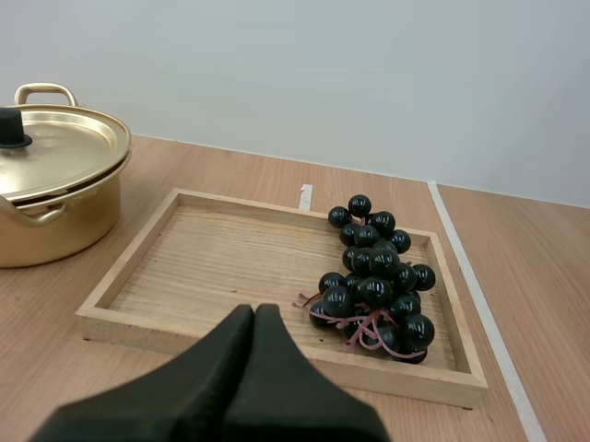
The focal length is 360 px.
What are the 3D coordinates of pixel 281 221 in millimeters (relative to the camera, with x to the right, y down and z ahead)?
(-16, -2, 349)

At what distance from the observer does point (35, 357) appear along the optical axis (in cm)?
22.2

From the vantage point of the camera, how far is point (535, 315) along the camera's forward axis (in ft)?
1.006

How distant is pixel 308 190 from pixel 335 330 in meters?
0.206

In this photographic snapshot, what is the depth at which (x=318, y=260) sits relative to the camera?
316 mm

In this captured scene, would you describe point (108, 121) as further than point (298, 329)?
Yes

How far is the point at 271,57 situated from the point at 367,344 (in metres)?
0.337

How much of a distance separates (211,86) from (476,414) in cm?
42.2

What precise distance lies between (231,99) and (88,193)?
0.787ft

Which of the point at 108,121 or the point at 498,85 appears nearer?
the point at 108,121

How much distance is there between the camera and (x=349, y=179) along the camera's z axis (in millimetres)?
463

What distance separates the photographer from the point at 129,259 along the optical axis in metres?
0.269

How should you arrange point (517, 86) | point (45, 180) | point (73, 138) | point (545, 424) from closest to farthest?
point (545, 424) → point (45, 180) → point (73, 138) → point (517, 86)

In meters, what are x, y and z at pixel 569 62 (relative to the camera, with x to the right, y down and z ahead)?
(0.294, -0.176, 0.386)

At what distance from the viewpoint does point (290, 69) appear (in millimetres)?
418

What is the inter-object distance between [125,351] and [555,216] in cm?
49.9

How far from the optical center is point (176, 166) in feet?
1.420

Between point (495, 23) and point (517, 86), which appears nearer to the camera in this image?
point (495, 23)

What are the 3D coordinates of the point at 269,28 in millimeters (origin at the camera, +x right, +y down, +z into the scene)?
(-31, -217, 394)

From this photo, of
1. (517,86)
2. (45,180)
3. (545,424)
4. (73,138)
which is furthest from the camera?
(517,86)

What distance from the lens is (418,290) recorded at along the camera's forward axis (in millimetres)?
271

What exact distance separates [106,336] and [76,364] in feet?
0.072

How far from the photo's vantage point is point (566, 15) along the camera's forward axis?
36.2 centimetres
